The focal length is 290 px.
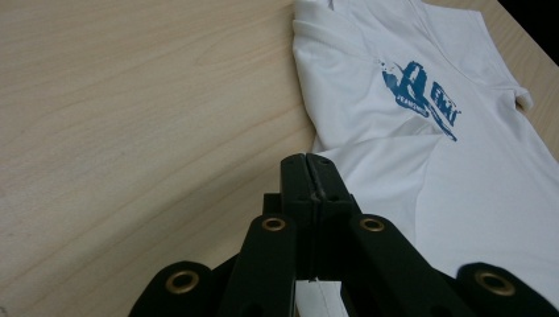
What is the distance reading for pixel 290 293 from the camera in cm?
5.2

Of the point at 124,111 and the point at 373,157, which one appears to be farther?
the point at 373,157

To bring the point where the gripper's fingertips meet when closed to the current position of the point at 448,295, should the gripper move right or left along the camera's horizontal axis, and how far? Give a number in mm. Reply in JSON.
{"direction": "right", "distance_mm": 20}

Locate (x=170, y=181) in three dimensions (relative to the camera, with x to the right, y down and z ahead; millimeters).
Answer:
(-53, 11, 139)

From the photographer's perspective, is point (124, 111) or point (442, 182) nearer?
point (124, 111)

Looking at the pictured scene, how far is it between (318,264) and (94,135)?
119 mm

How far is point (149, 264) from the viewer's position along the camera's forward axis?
0.123 meters

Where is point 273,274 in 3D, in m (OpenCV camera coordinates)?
(-0.001, 0.023, 0.056)

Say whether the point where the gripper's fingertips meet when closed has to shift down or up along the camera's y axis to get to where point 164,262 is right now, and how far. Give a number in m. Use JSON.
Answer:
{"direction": "down", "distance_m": 0.038}

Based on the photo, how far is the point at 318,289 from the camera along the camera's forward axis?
132 millimetres

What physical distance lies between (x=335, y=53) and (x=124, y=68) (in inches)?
5.39

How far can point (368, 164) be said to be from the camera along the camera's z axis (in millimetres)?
174

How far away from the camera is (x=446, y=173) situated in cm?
21.1

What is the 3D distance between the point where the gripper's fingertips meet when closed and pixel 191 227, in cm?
6.1

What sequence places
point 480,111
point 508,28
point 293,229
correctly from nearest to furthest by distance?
point 293,229, point 480,111, point 508,28

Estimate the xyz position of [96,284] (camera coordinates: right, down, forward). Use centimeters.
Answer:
(-7.4, 5.1, 11.4)

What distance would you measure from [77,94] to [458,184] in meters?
0.248

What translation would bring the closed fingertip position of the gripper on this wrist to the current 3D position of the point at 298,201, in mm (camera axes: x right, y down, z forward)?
(-4, 4, -34)

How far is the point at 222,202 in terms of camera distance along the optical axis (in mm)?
145

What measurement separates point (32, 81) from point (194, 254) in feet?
0.366

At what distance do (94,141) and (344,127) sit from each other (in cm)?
14.3

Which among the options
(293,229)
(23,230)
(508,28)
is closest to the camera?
(293,229)

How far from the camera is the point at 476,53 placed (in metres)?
0.292

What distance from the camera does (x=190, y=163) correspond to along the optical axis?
5.75 inches

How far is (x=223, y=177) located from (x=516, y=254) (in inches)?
8.60

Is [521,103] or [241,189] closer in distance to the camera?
[241,189]

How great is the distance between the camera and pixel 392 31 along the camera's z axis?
9.93 inches
